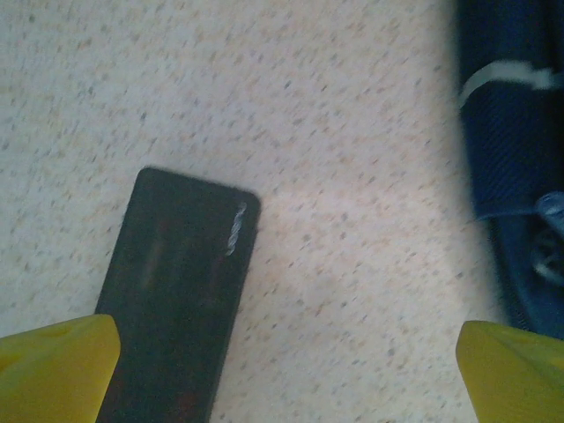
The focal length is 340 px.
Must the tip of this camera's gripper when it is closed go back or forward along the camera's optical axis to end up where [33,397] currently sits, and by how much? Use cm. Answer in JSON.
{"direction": "back", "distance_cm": 2.8}

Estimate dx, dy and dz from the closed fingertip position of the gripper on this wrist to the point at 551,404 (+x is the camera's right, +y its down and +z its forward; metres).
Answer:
(0.048, 0.001, -0.031)

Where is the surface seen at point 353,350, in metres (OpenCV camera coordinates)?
(0.042, 0.081, 0.199)

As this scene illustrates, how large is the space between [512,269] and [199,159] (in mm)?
187

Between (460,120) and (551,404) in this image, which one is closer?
(551,404)

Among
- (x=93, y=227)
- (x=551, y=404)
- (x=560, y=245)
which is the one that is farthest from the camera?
(x=93, y=227)

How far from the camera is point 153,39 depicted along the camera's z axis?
21.8 centimetres

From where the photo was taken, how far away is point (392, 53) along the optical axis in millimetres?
226

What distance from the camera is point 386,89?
22.2 cm

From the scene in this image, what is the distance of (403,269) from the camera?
0.207 metres

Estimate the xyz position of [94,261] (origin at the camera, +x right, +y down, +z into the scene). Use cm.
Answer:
(-10.9, 2.9, 19.7)

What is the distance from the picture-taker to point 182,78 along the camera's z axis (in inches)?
8.47

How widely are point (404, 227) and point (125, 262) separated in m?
0.159

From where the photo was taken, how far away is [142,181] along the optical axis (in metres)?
0.179

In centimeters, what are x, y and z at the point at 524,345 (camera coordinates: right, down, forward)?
(5.3, 2.9, 7.3)

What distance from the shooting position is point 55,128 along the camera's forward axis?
0.677 feet

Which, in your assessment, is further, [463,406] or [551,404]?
[463,406]

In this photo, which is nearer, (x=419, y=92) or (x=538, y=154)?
(x=538, y=154)

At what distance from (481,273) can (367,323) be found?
0.078 m

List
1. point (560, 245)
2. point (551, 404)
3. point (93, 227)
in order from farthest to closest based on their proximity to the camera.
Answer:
point (93, 227)
point (560, 245)
point (551, 404)

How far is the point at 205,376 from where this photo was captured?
6.71 inches

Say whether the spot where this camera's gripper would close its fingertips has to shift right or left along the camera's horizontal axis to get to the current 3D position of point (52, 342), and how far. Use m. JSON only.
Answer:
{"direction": "left", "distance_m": 0.052}

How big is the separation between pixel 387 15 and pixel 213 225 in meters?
0.183

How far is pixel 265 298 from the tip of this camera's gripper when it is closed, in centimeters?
10.9

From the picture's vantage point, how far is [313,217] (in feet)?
0.682

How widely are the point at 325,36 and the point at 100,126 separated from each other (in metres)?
0.154
